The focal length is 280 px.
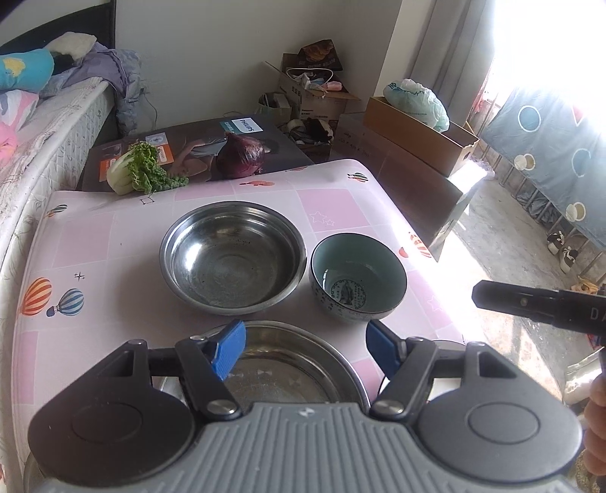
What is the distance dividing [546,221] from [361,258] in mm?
2265

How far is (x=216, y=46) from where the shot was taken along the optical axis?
1238mm

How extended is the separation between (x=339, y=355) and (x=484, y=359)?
0.20 meters

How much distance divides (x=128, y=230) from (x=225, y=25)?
1527 millimetres

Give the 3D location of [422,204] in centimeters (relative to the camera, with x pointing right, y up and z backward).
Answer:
(41.4, 19.3, -92.7)

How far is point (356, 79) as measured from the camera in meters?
1.31

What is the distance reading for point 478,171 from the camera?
950 millimetres

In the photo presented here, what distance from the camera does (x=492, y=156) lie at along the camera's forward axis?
75.48 inches

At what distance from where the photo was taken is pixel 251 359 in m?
0.27

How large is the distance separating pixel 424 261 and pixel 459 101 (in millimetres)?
1162

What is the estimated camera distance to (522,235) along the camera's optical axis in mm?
1499

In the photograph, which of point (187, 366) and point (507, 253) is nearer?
point (187, 366)

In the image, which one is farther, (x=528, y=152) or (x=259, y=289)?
(x=528, y=152)

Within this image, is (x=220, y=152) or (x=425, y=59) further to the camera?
(x=425, y=59)

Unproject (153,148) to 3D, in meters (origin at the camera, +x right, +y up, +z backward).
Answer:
(-0.295, 0.215, -0.461)

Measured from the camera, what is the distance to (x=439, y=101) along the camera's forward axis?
84.5 cm

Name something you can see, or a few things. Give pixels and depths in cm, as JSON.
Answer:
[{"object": "pink tablecloth", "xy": [95, 247], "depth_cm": 32.9}, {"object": "red onion", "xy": [240, 157], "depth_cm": 51.1}, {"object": "large steel bowl", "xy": [232, 261], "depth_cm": 35.3}, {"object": "bok choy", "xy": [133, 174], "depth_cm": 42.8}, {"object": "pale green ceramic bowl", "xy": [358, 277], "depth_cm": 36.0}, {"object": "dark box", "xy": [196, 144], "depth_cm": 63.7}]

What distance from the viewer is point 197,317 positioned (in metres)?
0.30
